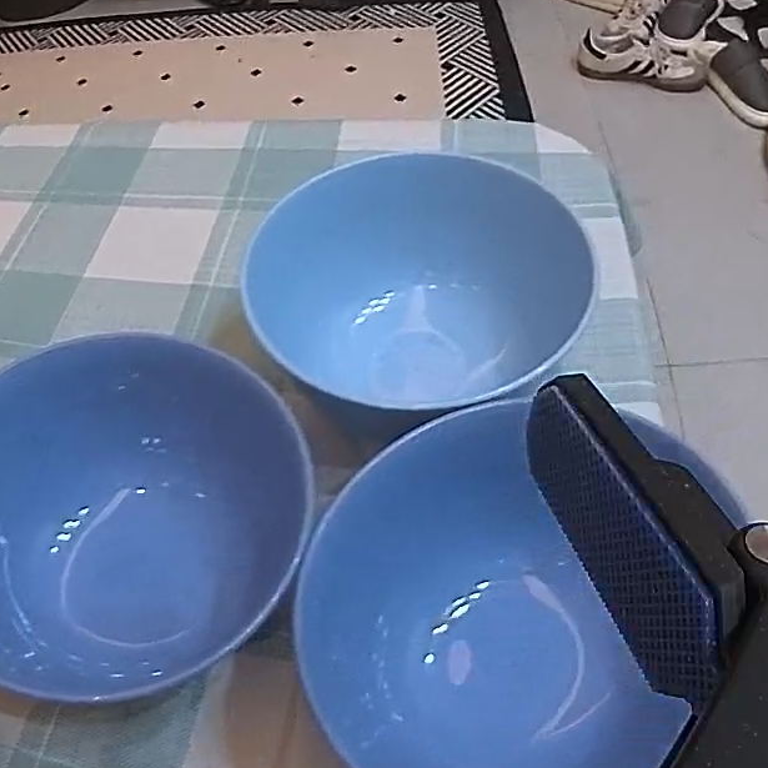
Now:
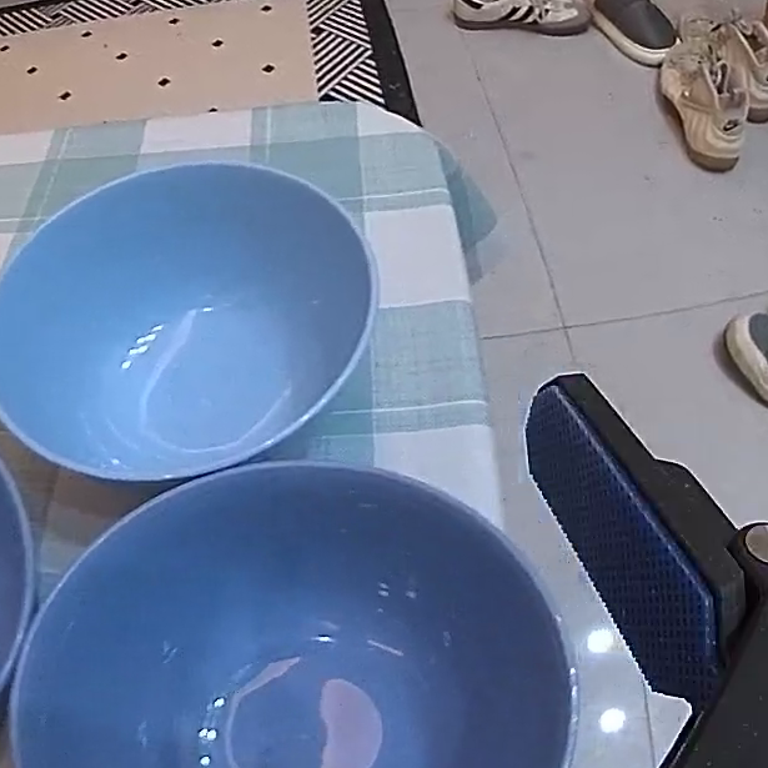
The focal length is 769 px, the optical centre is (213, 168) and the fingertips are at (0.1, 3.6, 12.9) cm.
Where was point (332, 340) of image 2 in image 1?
[544, 319]
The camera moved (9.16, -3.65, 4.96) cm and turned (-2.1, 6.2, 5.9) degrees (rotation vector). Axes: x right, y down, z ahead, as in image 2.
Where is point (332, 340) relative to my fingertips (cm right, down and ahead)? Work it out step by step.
Same point in image 1: (544, 319)
Lens distortion: too large to triangulate
Estimated depth ~ 37.8 cm
Right of the camera ~ 6.0 cm
Down from the camera ~ 8.7 cm
Offset = (right, down, depth) - fingertips = (6.0, 8.7, 37.8) - (0.1, 3.6, 12.9) = (5.9, 5.1, 24.9) cm
Between the fingers? no
